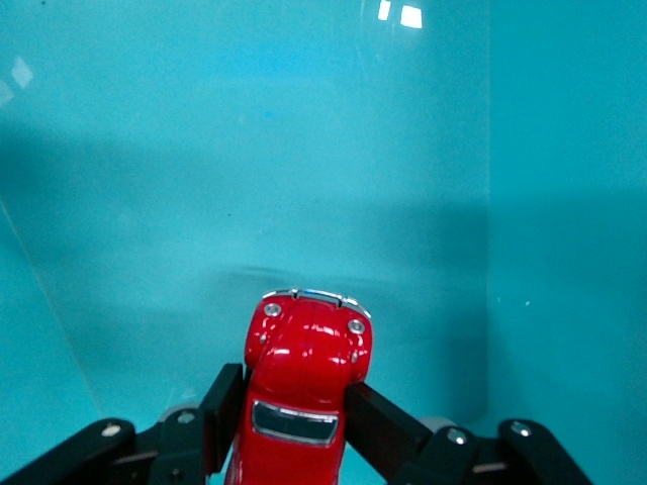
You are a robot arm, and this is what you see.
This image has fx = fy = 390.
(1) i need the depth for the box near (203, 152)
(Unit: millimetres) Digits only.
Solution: 173
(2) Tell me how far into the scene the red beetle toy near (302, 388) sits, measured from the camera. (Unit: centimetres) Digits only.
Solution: 12.6
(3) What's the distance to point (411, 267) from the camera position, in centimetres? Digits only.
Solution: 20.5
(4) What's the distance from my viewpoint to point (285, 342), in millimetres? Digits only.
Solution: 130
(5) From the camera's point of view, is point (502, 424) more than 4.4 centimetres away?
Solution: yes
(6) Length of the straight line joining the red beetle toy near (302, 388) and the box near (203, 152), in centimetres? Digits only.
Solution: 10.9
